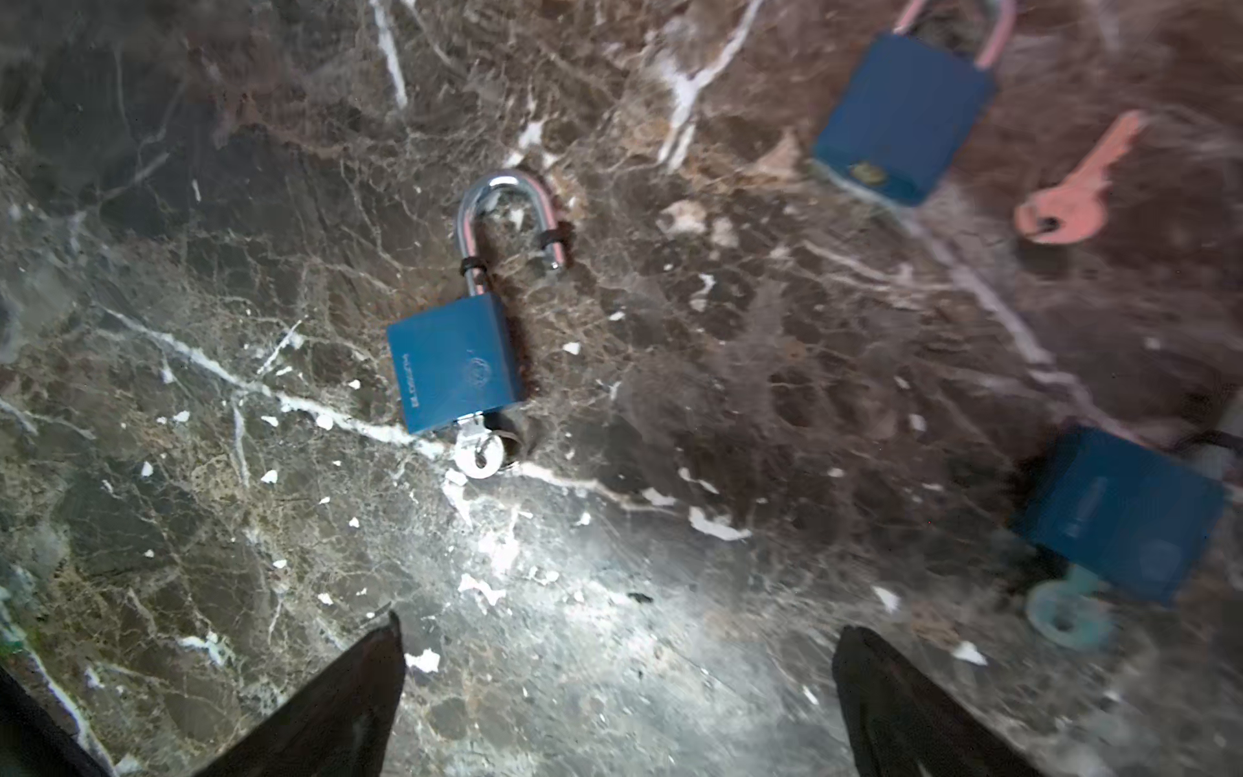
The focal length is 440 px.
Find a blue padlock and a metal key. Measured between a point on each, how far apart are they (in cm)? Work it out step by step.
Blue padlock: pixel (917, 98), depth ≈ 12.9 cm
Metal key: pixel (1063, 214), depth ≈ 12.9 cm
Offset in the image plane ≈ 5.4 cm
Depth offset = 12.9 - 12.9 = 0.0 cm
Straight-line distance = sqrt(offset in the image plane^2 + depth offset^2) = sqrt(5.4^2 + 0.0^2) = 5.4 cm
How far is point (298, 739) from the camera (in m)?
0.065
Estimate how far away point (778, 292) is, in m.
0.149
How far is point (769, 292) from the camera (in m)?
0.150
